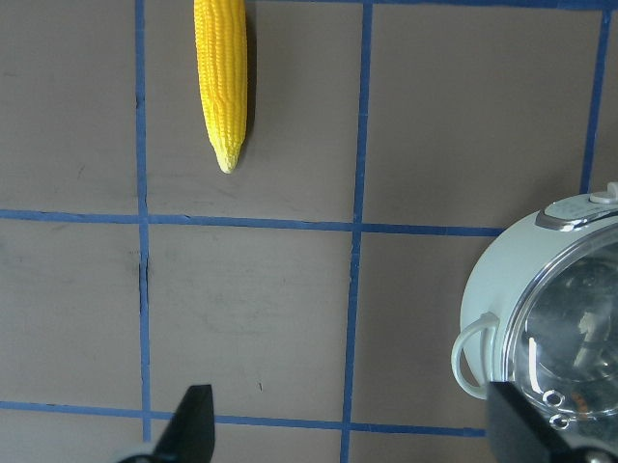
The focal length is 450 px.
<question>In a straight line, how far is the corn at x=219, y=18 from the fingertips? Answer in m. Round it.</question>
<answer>Close to 0.39 m.</answer>
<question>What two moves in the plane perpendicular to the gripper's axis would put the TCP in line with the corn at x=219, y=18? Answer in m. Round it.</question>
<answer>The gripper should go 0.10 m to the left and 0.24 m up.</answer>
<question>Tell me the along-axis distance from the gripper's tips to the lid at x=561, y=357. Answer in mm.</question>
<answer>Close to 269 mm.</answer>
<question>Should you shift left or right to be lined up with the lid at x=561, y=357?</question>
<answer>Right, that's it.</answer>
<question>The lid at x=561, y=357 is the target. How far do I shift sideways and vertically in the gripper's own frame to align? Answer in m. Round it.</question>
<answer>Aligning the claw with the lid at x=561, y=357 in the gripper frame takes 0.23 m to the right and 0.09 m down.</answer>
